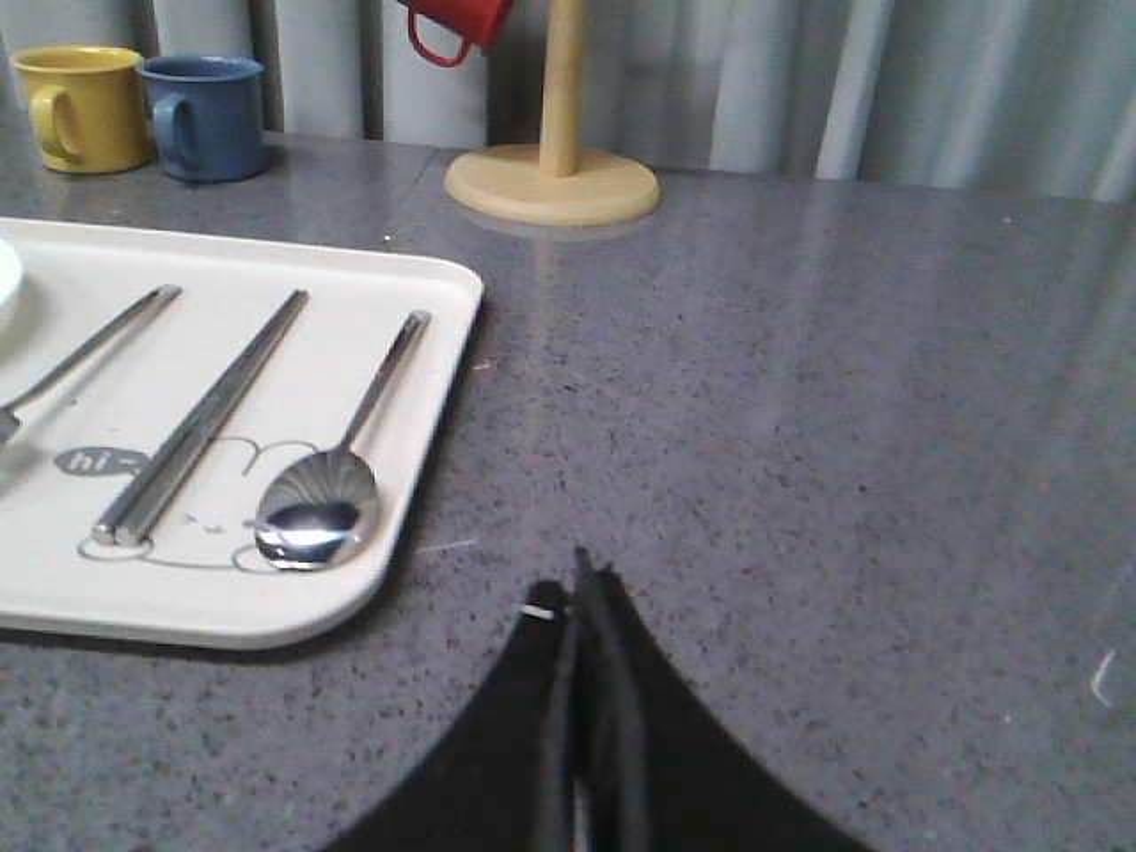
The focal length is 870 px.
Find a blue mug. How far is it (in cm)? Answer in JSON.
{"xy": [206, 107], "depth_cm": 54.9}
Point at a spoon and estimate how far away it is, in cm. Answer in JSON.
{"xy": [316, 513], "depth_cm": 28.1}
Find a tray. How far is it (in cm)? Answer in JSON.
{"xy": [196, 586], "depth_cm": 26.1}
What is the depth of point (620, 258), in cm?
51.1
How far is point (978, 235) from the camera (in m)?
0.59
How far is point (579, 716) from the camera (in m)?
0.09
